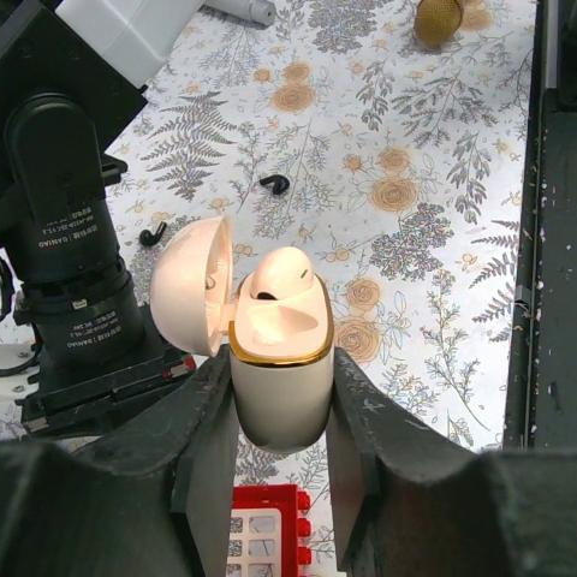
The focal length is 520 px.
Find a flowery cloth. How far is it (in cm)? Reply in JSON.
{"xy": [314, 99], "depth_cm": 54.3}
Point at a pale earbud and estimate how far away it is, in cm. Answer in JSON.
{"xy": [281, 279], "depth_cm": 12.5}
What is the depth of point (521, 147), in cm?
46.8
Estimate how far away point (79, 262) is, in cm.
26.2
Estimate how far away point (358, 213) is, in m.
0.460
